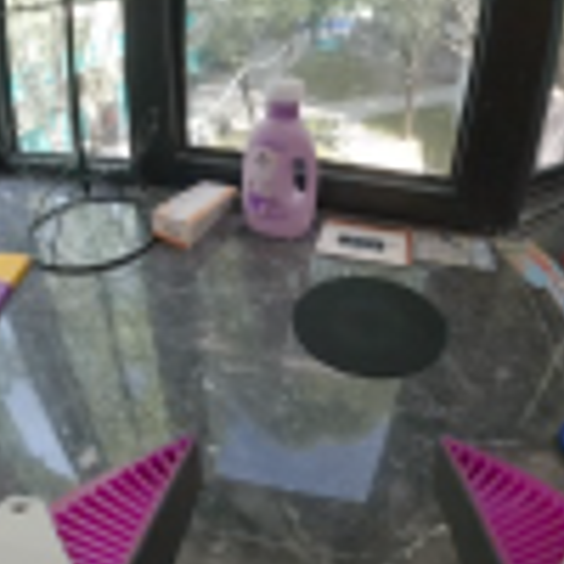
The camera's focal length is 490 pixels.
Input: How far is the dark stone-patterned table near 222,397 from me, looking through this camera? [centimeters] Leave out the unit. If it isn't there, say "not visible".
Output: 57.1
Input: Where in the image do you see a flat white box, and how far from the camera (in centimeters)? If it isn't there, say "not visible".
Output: 363,239, 87.1 cm
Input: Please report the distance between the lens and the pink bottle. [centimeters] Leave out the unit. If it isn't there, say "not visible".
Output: 78.5
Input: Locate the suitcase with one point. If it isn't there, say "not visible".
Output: not visible
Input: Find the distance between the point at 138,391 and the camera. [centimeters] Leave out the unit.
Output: 57.1
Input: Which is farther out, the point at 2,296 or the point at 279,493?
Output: point at 2,296
